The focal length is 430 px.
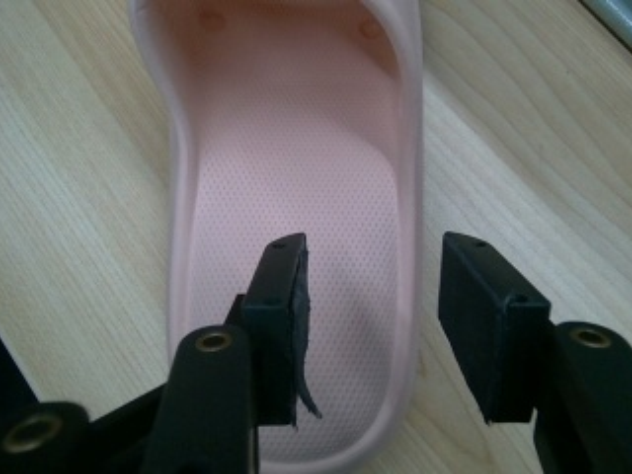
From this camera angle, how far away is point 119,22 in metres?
0.198

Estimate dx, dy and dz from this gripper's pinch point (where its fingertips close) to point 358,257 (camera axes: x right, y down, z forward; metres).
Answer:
(0.000, 0.001, 0.033)

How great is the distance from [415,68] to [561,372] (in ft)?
0.327

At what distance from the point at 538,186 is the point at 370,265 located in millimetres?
89

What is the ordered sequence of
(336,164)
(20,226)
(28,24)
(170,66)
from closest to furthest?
(170,66)
(336,164)
(20,226)
(28,24)

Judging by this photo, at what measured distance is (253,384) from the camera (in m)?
0.066

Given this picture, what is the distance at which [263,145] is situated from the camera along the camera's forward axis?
0.518 ft

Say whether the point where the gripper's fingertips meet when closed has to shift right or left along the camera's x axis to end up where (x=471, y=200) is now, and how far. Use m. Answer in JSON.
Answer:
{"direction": "right", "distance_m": 0.050}

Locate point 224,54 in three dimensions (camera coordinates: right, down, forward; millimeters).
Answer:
(-36, -72, 171)

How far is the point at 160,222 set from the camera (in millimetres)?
178

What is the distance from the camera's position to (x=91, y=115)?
188mm

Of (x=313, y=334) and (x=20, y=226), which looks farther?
(x=20, y=226)

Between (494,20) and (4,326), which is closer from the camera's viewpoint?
(4,326)

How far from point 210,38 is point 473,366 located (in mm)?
156

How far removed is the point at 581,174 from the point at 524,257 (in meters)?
0.047

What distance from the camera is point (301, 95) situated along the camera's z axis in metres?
0.166

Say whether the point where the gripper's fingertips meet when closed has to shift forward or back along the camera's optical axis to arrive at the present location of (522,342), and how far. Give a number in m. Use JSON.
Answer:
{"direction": "back", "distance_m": 0.042}

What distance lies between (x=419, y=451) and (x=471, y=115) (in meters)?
0.140

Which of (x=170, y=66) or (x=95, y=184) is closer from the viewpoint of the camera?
(x=170, y=66)

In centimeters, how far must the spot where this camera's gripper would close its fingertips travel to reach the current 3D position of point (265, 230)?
4.9

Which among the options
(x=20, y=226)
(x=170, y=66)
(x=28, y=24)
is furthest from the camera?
(x=28, y=24)

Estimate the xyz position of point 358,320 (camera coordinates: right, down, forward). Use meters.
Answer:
(0.014, 0.027, 0.140)

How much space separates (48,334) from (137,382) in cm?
3.9

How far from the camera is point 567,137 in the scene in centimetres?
18.3

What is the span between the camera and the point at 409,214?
0.148 metres

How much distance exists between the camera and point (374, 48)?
0.561 feet

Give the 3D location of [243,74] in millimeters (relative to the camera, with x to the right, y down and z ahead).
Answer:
(-28, -64, 169)
